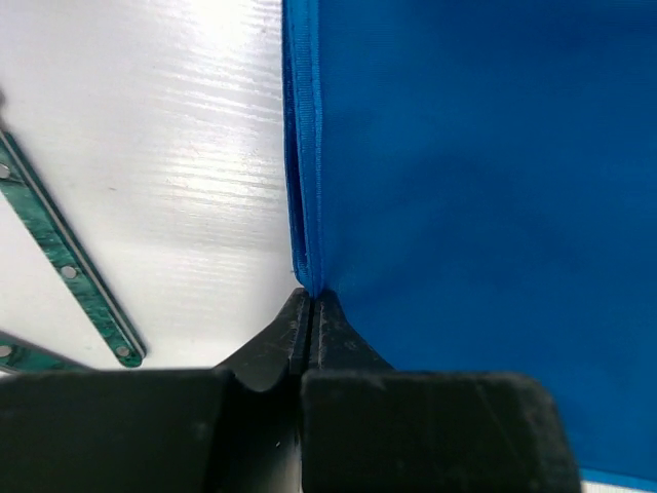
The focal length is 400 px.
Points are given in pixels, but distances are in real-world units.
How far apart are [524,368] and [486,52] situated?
0.14 m

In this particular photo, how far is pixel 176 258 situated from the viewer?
0.17 meters

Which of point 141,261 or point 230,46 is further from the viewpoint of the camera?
point 141,261

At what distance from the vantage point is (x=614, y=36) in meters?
0.12

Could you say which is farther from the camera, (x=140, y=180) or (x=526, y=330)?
(x=526, y=330)

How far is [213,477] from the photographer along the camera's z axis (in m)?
0.04

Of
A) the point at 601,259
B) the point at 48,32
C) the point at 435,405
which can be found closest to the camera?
the point at 435,405

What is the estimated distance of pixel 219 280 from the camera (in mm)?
179

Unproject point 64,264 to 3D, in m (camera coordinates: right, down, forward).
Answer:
(-0.114, 0.005, 0.170)

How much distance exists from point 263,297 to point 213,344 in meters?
0.04

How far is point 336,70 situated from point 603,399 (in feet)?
0.63

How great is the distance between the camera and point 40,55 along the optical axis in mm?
136

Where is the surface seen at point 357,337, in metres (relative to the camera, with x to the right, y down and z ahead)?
(0.006, 0.020, 0.095)

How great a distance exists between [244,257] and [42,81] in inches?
3.75

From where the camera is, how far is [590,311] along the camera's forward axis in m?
0.17

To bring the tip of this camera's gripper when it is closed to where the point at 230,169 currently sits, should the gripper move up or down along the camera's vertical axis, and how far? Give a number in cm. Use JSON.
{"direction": "up", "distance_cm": 4.8}

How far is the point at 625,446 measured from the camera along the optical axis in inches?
7.80

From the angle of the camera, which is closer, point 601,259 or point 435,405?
point 435,405

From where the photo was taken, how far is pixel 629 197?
5.86 inches

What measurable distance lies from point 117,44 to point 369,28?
0.275ft

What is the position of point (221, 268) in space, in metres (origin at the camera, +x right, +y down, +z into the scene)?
(-0.048, 0.007, 0.176)

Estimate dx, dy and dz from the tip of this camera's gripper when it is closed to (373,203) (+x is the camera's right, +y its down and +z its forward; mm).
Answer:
(22, -35, 3)

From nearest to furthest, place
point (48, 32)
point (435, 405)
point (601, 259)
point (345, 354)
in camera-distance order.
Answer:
point (435, 405), point (345, 354), point (48, 32), point (601, 259)

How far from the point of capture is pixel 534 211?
0.15 metres

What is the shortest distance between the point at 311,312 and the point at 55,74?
0.12m

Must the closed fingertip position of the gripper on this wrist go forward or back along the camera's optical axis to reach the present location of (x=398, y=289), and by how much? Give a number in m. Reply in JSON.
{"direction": "forward", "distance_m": 0.020}

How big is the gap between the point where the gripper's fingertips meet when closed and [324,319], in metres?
0.04
